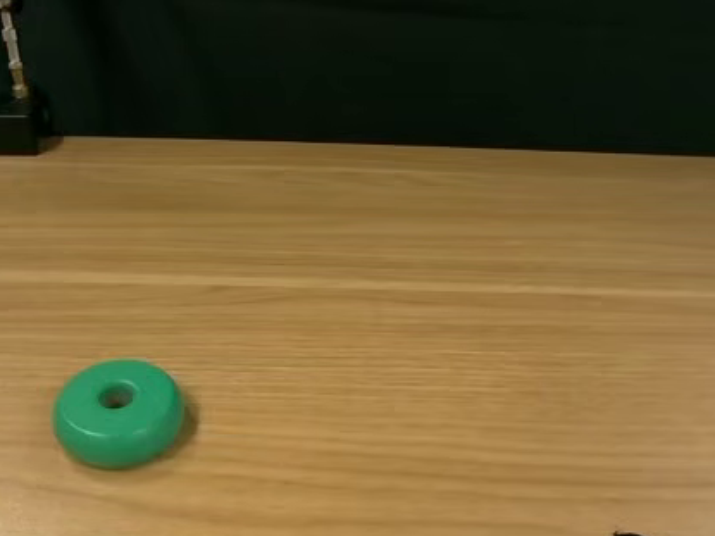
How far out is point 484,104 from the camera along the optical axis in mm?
709

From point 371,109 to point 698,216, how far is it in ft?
1.05

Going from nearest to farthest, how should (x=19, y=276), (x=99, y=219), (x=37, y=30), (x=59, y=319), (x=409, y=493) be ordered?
(x=409, y=493) → (x=59, y=319) → (x=19, y=276) → (x=99, y=219) → (x=37, y=30)

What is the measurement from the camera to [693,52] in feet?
2.26

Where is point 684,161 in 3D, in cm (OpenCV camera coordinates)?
(28.7, -9.3, 64.0)

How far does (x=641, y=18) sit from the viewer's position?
2.212 feet

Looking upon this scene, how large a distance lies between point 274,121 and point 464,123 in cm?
19.5

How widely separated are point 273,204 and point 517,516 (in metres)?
0.30

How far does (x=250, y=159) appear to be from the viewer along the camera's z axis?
571 mm

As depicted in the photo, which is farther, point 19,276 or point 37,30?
point 37,30

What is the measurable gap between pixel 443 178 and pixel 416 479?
1.067 feet

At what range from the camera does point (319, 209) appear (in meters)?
0.50

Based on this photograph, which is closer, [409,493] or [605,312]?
[409,493]

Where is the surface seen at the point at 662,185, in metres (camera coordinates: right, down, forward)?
(0.248, -0.066, 0.590)

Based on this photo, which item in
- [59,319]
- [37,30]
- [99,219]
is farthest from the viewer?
[37,30]

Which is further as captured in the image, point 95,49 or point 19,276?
point 95,49

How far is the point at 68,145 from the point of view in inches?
22.38

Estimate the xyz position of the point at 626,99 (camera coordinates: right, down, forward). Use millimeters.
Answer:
(261, -164, 709)

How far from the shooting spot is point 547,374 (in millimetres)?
363

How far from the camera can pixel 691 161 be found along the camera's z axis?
0.64 metres

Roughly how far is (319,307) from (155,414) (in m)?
0.14

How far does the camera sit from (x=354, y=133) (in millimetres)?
721

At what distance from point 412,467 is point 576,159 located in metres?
0.41
